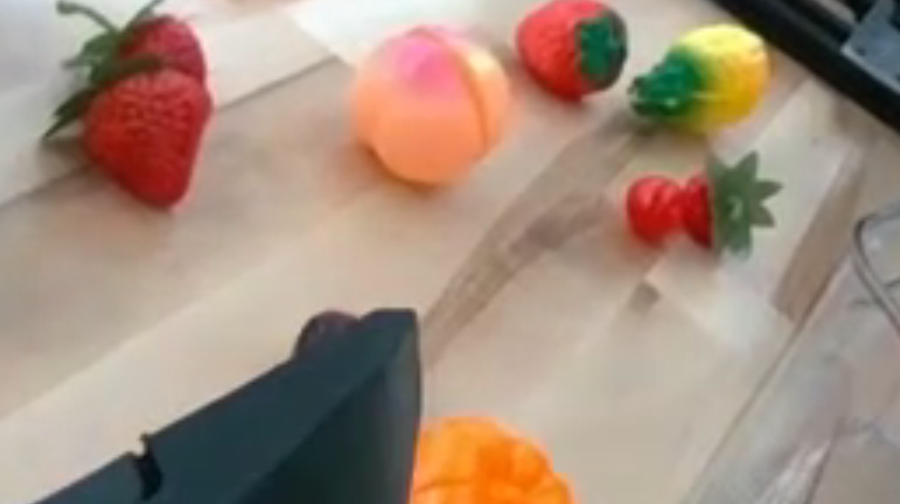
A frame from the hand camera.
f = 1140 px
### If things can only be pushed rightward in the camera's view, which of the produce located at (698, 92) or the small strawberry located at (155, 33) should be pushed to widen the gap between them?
the produce

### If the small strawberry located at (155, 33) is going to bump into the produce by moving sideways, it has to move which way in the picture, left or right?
right

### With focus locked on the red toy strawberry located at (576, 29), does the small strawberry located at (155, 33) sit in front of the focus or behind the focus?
in front of the focus

